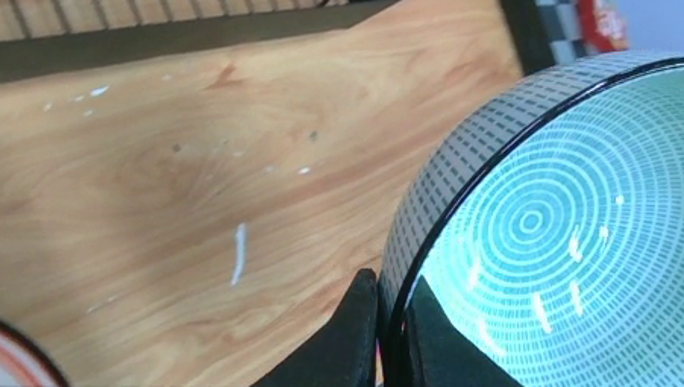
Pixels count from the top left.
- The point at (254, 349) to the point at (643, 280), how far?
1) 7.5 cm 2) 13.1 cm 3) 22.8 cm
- 3) 22.8 cm
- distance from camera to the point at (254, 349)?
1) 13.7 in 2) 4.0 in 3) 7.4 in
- 1) 13.7 in
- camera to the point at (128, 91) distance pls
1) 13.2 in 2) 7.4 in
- 1) 13.2 in
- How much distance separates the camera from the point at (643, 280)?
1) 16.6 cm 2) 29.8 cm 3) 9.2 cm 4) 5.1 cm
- 1) 16.6 cm
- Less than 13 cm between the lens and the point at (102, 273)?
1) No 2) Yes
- 1) No
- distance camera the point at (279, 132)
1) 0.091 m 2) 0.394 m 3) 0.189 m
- 2) 0.394 m
